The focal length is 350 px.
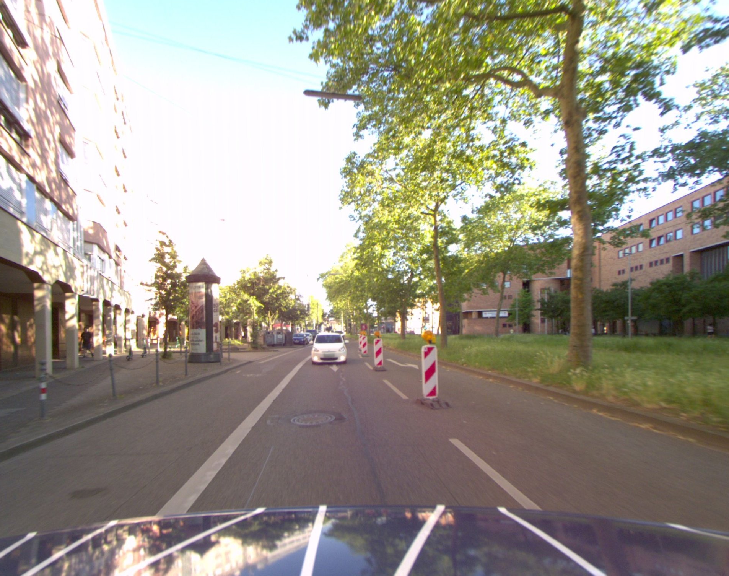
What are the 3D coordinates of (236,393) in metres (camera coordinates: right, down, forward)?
(-3.70, 3.00, 9.26)

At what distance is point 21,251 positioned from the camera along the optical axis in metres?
8.96

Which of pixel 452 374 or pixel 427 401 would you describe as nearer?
pixel 427 401

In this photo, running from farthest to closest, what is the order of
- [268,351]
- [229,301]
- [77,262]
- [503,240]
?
1. [229,301]
2. [503,240]
3. [268,351]
4. [77,262]

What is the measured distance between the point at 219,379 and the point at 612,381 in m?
11.7

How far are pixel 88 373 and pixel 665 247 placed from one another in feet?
252

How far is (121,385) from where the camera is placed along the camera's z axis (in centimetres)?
958

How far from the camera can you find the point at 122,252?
23.3m

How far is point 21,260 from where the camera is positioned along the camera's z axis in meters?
8.93

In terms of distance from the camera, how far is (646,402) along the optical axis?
6.12m

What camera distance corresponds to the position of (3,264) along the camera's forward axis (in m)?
7.99

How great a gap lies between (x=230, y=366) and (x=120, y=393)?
23.6 ft

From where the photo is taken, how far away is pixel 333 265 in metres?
58.9

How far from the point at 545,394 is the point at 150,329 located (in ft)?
161

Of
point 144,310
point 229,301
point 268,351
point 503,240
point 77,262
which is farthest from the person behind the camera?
point 229,301

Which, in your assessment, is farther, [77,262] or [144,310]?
[144,310]

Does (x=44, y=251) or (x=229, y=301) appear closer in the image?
(x=44, y=251)

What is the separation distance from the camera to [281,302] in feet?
123

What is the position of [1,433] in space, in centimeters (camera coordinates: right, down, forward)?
(-601, 238, 481)

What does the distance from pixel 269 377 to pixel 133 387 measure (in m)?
4.55

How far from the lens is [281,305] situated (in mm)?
38031

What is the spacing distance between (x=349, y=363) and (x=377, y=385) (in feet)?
22.7

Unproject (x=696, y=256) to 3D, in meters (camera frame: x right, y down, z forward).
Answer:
(47.08, -3.99, 57.47)
